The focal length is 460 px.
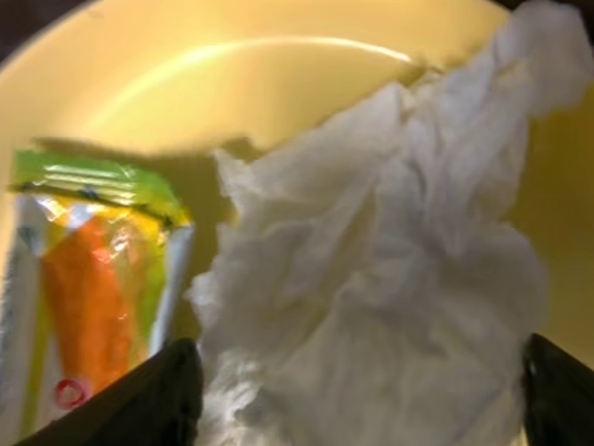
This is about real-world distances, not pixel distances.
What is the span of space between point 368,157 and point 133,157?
57mm

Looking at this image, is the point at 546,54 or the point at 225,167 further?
the point at 225,167

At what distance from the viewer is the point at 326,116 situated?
0.363 feet

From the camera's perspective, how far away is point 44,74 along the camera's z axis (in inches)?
4.33

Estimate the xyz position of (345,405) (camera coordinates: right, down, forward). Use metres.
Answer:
(0.010, 0.037, 0.095)

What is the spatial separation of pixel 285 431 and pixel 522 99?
0.086 meters

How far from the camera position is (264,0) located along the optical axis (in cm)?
10.1

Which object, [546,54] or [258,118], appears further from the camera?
[258,118]

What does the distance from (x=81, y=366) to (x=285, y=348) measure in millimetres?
51

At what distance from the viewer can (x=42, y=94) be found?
0.112 metres

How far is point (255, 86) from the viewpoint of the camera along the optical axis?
0.358ft

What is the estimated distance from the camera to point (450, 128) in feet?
0.317

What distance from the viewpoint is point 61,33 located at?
0.106 m

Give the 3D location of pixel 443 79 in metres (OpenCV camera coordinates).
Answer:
(0.033, -0.032, 0.099)

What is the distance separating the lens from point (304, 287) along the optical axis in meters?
0.104

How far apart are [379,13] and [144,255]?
0.251 feet

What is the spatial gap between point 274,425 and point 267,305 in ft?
0.082

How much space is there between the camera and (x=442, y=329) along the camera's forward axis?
93mm

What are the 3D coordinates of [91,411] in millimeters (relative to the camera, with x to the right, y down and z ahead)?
(-29, 26, 69)

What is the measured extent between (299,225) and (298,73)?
3.5 centimetres

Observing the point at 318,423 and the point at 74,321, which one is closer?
the point at 318,423
